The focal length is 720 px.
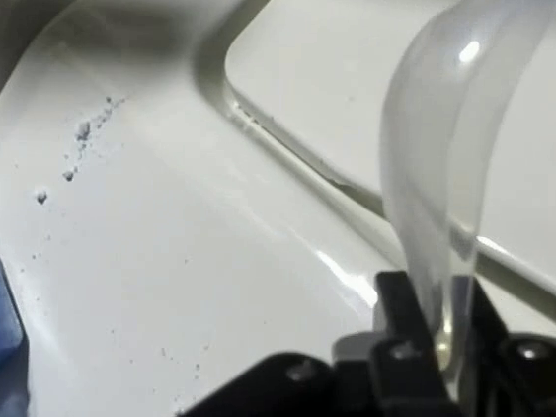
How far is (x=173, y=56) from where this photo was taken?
32.2 centimetres

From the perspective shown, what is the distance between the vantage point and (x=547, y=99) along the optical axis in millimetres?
262

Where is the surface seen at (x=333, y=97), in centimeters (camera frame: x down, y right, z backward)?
(-4.4, 2.2, -29.1)

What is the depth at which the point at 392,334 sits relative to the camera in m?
0.139

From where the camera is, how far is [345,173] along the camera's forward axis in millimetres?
272

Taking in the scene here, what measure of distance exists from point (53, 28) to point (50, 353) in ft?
0.508

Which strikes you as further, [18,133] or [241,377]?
[18,133]

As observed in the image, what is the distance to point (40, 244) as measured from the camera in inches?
12.80

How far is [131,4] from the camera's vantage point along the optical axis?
34.5 cm

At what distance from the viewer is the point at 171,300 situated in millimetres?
278

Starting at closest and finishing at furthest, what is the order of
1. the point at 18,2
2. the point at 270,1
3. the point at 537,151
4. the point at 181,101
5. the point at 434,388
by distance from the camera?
the point at 434,388 → the point at 537,151 → the point at 181,101 → the point at 270,1 → the point at 18,2

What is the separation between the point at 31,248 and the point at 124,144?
6.7cm

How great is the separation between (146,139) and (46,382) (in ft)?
0.364

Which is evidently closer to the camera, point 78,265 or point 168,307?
point 168,307

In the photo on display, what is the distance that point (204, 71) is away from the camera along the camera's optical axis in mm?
318

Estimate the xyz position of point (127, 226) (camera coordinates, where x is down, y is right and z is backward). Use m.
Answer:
(0.008, -0.061, -0.299)

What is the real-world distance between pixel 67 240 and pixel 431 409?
0.243 meters

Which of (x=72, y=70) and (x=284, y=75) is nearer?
(x=284, y=75)

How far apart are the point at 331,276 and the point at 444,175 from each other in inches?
3.71

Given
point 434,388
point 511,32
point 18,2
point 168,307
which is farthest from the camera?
point 18,2

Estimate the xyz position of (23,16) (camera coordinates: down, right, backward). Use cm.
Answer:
(-9.5, -12.6, -36.6)

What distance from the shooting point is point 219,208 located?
276mm

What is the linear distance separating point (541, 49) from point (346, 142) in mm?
81
